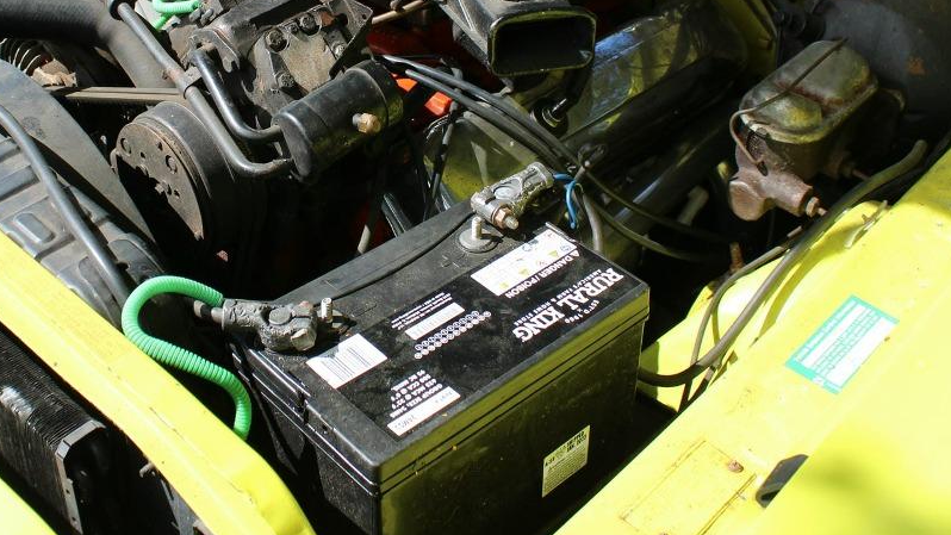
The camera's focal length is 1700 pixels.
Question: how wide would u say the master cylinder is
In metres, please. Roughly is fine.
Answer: 0.1

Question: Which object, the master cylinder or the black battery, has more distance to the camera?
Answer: master cylinder

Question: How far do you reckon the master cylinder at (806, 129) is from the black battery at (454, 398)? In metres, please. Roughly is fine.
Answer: 0.5

